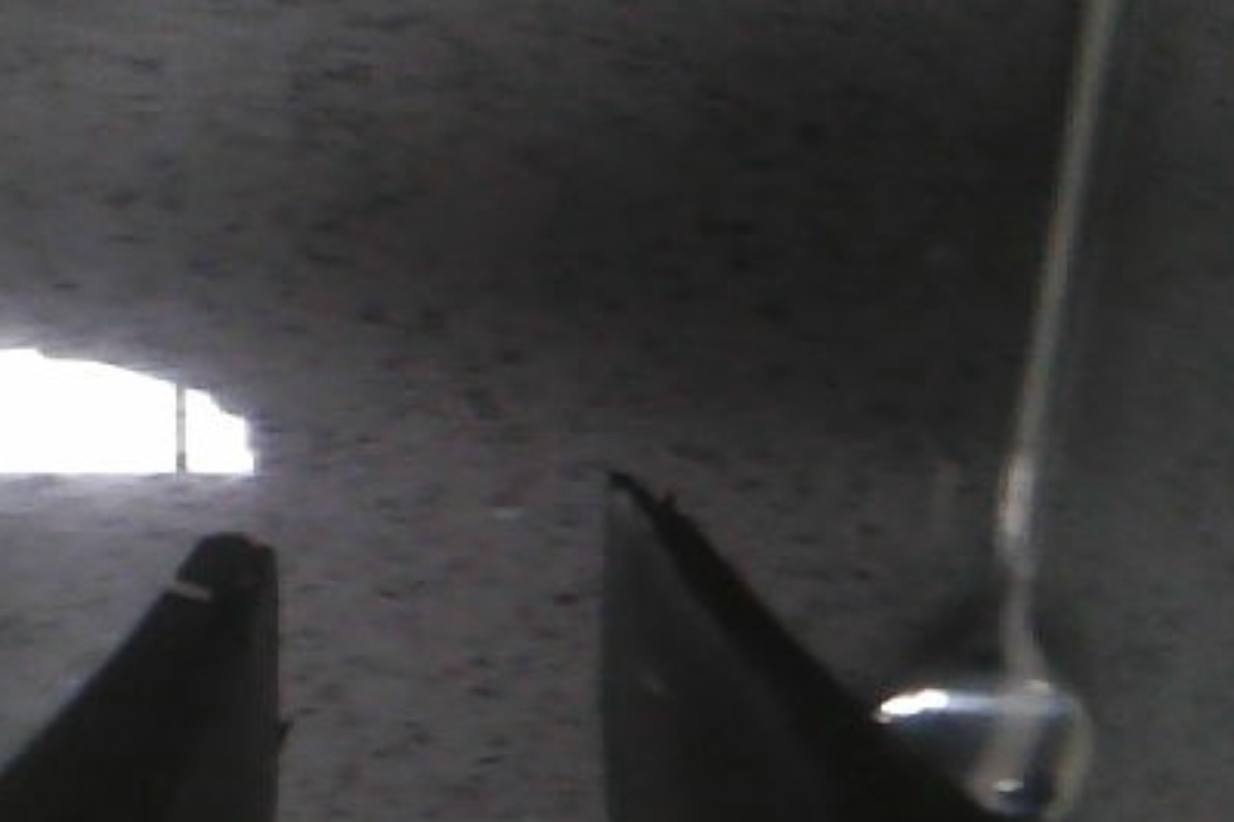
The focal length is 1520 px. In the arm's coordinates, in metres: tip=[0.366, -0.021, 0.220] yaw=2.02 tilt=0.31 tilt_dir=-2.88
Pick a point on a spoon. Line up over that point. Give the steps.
Spoon: pixel (1003, 724)
Going straight down, the gripper lands at: (408, 410)
Gap right in the image ≈ 0.088 m
Gap up in the image ≈ -0.050 m
Image right, in the arm's axes = (cos(yaw), sin(yaw)) = (cos(2.02), sin(2.02)) = (-0.434, 0.901)
Image up, in the arm's axes = (-sin(yaw), cos(yaw)) = (-0.901, -0.434)
Move = gap right × image right + gap up × image up = 0.088 × (-0.434, 0.901) + (-0.050) × (-0.901, -0.434) = (0.007, 0.101) m
Target = tip + move = (0.366, -0.021) + (0.007, 0.101) = (0.373, 0.080) m
Distance to move = √(0.007² + 0.101²) = 0.101 m
Lined up before moving (within 0.02 m)? 0.101 ≥ 0.02, so no
